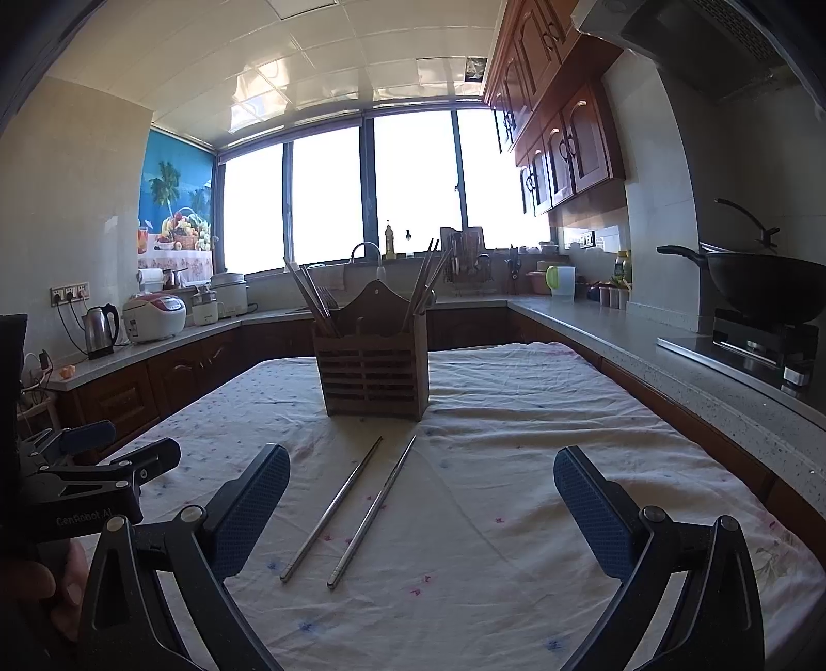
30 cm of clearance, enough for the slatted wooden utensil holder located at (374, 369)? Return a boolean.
True
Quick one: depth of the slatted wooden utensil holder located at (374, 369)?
41.6 cm
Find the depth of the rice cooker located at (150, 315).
101.4 cm
